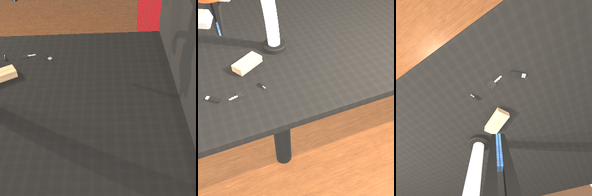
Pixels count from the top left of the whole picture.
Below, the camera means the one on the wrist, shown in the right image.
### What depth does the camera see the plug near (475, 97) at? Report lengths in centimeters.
About 33.0 cm

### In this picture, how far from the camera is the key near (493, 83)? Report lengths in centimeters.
About 31.4 cm

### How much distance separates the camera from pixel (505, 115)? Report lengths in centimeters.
About 34.0 cm

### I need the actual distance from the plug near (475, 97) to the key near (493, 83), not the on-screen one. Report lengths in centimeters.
About 7.8 cm

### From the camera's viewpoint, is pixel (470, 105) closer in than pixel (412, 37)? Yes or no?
Yes

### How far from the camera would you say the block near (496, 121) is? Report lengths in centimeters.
About 35.0 cm

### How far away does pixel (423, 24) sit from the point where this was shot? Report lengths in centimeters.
About 90.1 cm

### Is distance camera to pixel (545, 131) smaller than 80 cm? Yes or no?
Yes

